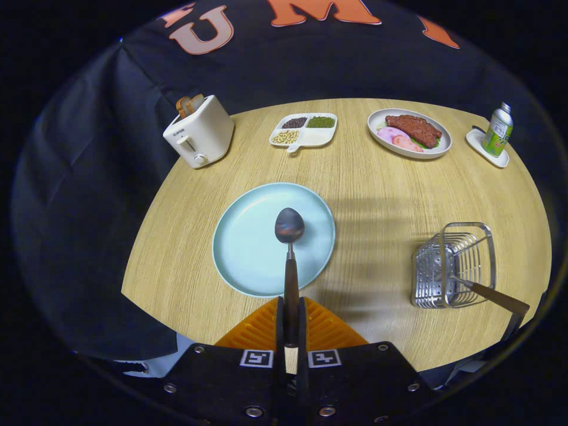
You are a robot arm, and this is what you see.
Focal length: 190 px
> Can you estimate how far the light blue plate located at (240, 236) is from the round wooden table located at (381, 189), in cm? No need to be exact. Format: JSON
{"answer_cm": 27}
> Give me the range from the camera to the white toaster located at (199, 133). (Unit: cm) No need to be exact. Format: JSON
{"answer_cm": 43}
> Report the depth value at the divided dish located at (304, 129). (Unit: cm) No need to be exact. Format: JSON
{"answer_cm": 45}
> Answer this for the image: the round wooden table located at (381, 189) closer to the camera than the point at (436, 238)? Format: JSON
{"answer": false}
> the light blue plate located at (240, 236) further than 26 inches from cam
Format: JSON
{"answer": false}
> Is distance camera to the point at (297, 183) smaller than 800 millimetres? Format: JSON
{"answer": true}
